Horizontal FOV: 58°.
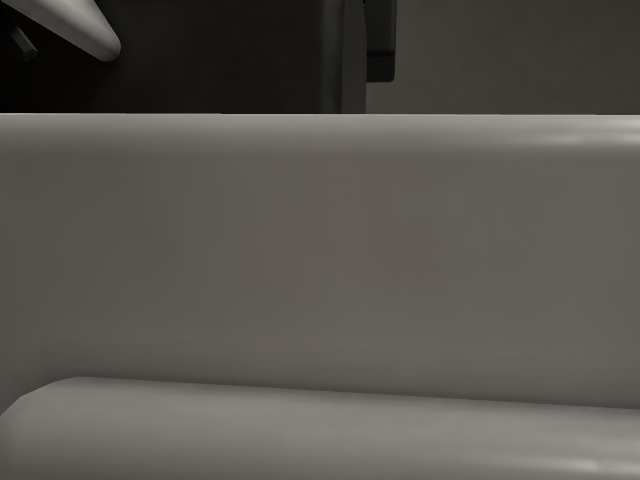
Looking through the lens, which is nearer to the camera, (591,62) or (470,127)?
(470,127)

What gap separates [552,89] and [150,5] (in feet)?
16.171

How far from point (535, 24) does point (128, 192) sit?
5.466m

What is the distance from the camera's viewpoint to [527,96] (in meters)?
5.231

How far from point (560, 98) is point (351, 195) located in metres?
5.283

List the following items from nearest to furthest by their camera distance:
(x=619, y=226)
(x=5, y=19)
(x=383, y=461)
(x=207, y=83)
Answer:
1. (x=383, y=461)
2. (x=619, y=226)
3. (x=5, y=19)
4. (x=207, y=83)

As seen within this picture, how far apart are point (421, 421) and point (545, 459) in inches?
3.63

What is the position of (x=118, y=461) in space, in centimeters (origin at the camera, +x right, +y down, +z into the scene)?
(-15.5, 17.1, 44.7)

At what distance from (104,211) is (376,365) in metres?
0.291

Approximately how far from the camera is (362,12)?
1524 millimetres

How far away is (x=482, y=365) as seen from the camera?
0.509 meters

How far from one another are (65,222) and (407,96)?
5089 mm

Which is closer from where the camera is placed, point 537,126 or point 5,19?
point 537,126

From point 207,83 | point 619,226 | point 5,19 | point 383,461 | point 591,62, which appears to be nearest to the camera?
point 383,461

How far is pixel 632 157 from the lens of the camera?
493 millimetres

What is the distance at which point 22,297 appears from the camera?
55.9cm

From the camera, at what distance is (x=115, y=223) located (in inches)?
21.53

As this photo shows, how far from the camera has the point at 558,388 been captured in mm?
501

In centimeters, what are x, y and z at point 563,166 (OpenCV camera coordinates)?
(20.9, -6.3, 49.9)

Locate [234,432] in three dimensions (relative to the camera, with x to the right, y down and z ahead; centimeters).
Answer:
(-6.6, 15.0, 45.1)

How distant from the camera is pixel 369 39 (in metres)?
1.822

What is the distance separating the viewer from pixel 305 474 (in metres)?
0.431

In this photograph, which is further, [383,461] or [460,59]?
[460,59]
